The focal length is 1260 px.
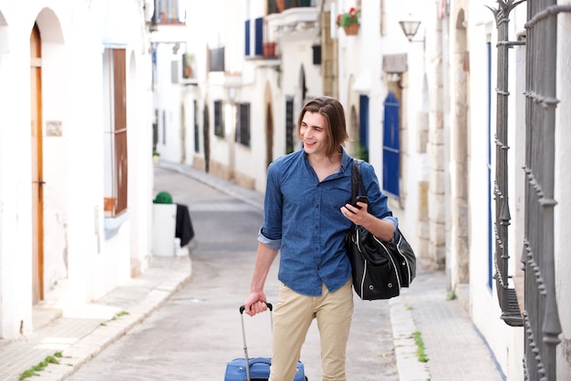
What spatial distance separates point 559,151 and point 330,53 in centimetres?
2056

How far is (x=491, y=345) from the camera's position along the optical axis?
9.50m

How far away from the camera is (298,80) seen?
29.4 meters

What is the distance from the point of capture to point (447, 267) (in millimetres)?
13328

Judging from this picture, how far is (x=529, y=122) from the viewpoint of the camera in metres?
5.00

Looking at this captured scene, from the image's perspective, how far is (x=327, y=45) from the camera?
1013 inches

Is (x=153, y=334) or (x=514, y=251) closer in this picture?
(x=514, y=251)

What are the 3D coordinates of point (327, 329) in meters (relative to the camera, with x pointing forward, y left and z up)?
(5.76, -0.19, -0.64)

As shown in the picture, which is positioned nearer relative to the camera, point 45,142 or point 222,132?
point 45,142

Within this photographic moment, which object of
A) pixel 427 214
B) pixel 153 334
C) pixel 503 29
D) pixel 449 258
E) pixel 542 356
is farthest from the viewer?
pixel 427 214

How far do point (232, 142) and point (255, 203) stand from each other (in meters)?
9.33

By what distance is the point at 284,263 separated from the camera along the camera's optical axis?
5.85 metres

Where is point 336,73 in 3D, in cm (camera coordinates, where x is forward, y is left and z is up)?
(2544, -102, 237)

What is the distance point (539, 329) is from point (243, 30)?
1281 inches

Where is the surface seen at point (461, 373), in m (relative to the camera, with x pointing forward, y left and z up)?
(8.76, -1.23, -1.27)

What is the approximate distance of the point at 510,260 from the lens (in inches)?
315

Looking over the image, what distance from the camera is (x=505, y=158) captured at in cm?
634

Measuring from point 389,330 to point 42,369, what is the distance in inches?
150

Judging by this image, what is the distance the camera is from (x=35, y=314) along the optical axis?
11070 millimetres

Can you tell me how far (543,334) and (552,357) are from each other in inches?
16.3

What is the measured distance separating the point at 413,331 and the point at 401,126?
24.2ft

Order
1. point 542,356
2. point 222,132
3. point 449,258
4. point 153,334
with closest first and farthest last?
point 542,356, point 153,334, point 449,258, point 222,132

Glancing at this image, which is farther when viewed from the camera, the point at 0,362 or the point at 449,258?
the point at 449,258
